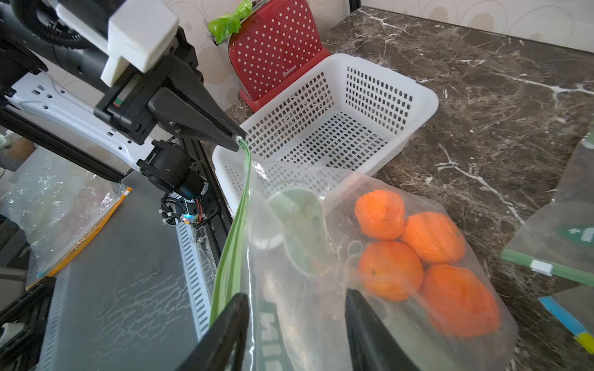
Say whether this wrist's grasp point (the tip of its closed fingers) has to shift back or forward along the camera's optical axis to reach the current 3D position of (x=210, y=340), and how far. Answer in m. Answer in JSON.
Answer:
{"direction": "back", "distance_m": 0.028}

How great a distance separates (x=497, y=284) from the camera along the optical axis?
0.265 m

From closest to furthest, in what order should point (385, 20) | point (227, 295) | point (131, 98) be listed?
point (227, 295), point (131, 98), point (385, 20)

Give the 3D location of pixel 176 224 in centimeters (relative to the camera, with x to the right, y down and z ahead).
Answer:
(-29.5, 9.2, 51.1)

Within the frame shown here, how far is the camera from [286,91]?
0.439 metres

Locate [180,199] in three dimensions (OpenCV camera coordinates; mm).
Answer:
(-290, 36, 521)

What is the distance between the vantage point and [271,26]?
19.74 inches

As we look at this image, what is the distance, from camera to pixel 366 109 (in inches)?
17.41

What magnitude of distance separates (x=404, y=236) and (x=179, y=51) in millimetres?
317

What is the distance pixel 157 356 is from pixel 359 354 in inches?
18.03

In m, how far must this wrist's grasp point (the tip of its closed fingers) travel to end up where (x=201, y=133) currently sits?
0.183

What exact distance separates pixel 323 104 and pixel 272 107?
12.9 centimetres

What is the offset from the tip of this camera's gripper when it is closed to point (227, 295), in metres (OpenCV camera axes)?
(-0.043, 0.014, 0.033)

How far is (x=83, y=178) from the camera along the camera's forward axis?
2.154ft

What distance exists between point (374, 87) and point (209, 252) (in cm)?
45.5

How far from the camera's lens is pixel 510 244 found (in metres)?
0.254

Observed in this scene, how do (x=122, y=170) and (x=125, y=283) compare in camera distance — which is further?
(x=122, y=170)

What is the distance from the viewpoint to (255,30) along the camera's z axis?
0.491 m

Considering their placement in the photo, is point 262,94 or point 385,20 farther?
point 385,20

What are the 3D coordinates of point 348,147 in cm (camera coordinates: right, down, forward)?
(11.1, -7.3, 44.3)

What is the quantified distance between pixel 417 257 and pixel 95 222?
2.670ft

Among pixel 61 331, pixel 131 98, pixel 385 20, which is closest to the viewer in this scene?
pixel 131 98

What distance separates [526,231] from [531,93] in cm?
25.7

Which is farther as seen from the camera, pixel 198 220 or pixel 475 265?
pixel 198 220

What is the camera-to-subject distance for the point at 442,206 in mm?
326

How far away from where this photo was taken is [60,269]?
587 mm

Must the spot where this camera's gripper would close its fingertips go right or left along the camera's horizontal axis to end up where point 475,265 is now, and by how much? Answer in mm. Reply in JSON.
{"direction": "right", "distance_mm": 228}
